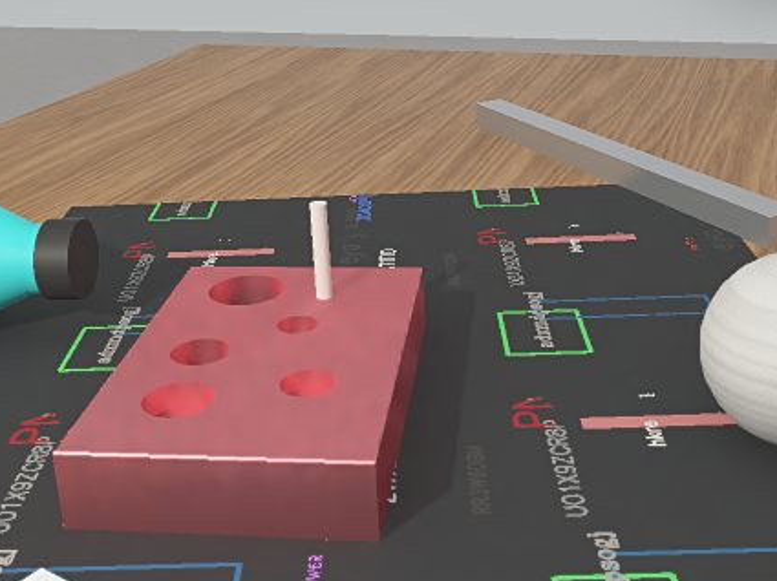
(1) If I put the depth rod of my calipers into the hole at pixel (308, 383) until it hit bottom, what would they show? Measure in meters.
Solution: 0.006
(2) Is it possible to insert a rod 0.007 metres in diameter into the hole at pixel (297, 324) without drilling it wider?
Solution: Yes
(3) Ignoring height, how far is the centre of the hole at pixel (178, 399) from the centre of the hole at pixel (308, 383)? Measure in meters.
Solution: 0.038
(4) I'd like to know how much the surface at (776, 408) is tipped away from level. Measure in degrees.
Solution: 78
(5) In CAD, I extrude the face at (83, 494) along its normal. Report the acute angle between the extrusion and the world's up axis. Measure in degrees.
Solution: 90
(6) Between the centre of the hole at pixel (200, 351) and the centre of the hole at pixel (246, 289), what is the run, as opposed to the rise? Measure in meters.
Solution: 0.049
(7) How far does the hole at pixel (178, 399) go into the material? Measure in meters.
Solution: 0.008
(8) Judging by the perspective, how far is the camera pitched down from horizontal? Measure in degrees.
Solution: 23
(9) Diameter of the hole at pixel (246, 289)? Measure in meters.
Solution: 0.027
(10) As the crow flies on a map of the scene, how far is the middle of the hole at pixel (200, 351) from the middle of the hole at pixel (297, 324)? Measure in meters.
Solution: 0.034
